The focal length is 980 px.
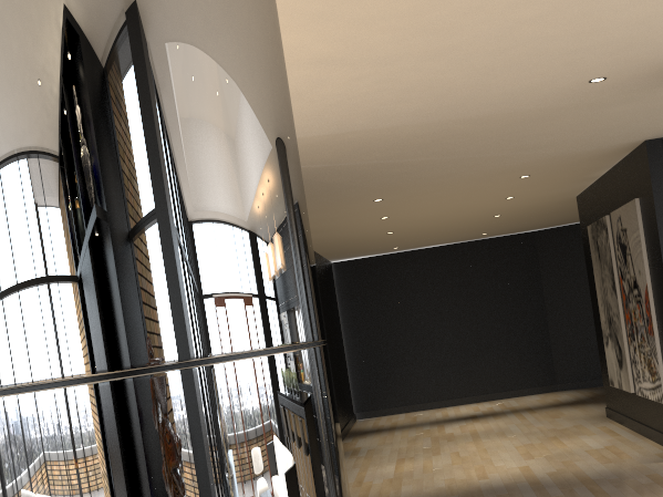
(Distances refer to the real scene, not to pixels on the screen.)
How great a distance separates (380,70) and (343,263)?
39.2ft

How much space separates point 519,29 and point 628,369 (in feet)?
21.0

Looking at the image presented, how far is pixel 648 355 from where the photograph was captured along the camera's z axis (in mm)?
9090

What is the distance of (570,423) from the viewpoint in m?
11.8

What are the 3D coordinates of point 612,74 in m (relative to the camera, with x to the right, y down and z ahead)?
(1.62, -0.99, 5.73)

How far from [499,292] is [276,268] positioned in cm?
1573

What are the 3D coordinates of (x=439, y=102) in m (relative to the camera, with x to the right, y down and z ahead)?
(0.63, -0.84, 5.78)

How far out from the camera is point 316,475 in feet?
3.44

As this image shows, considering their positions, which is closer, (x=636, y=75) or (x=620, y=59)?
(x=620, y=59)

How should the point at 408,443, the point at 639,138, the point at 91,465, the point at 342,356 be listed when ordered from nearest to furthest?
1. the point at 91,465
2. the point at 639,138
3. the point at 408,443
4. the point at 342,356

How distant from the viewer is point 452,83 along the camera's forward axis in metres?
5.37

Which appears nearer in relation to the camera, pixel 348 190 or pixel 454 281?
pixel 348 190

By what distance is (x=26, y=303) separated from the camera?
2.89 ft

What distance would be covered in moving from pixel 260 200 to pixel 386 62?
12.5 feet

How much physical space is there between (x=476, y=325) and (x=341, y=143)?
10416 mm

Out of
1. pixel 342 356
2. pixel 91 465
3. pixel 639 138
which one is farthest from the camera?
pixel 342 356

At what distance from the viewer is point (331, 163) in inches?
285

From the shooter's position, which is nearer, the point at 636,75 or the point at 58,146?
the point at 58,146

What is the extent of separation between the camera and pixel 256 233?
1023 mm

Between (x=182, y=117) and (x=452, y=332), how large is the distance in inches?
621

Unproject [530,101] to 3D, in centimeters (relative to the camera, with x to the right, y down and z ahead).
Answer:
(123, -90, 612)

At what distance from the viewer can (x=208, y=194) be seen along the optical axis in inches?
38.3

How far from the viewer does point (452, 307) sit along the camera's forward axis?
16547 mm
